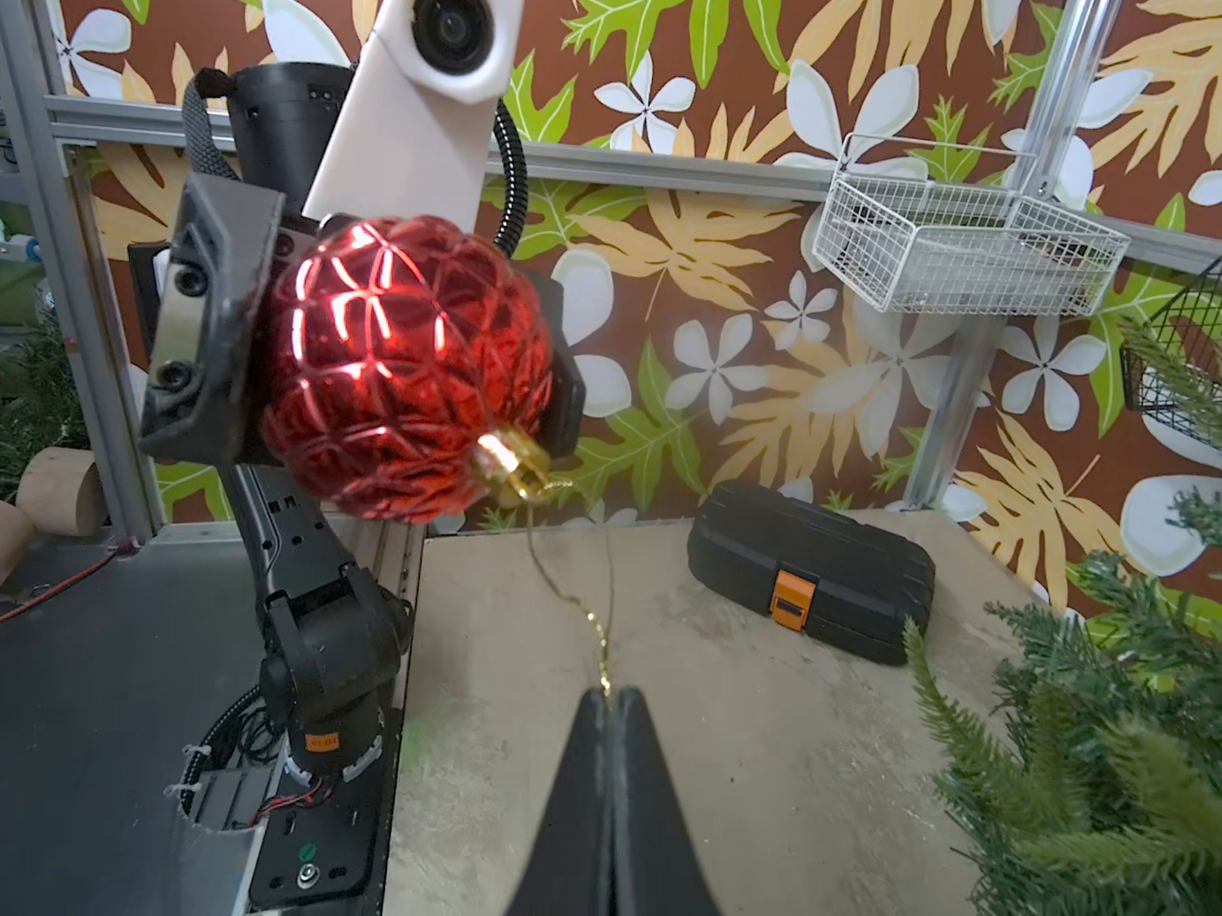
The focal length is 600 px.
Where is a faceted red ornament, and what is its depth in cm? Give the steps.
Position in the image: (406, 341)
Endpoints: (265, 371), (549, 368)
Size in the image = sqrt((549 - 265)^2 + (371 - 368)^2) = 284 px
Physical size: about 4.7 cm
Depth = focal length * physical size / size in the image = 600 * 4.7 / 284 = 9.9 cm
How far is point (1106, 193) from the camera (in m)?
0.656
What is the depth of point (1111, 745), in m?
0.154
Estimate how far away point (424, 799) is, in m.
0.445
